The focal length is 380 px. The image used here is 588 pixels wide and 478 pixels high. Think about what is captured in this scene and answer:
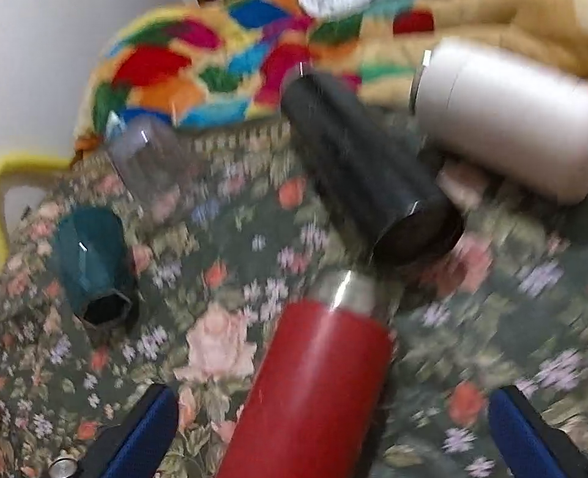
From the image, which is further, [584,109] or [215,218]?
[215,218]

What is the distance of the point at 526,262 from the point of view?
20.3 cm

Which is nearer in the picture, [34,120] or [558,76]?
[558,76]

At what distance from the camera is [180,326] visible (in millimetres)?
257

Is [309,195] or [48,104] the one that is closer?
[309,195]

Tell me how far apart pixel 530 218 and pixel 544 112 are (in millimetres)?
75

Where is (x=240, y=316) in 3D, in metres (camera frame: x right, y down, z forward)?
(-0.036, 0.051, 0.246)

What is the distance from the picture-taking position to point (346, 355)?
15.3cm

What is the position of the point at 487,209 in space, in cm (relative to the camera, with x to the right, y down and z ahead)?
(13.2, -2.4, 23.5)

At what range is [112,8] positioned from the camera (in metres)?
1.63

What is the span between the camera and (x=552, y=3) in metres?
0.41

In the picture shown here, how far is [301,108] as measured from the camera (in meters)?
0.28

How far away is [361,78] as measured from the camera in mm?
565

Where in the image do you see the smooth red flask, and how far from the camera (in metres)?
[306,414], 0.140 metres

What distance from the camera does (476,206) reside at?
239 millimetres

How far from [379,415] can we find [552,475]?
12.5 centimetres

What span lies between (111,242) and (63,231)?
4.7 cm

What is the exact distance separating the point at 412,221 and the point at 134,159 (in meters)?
0.23
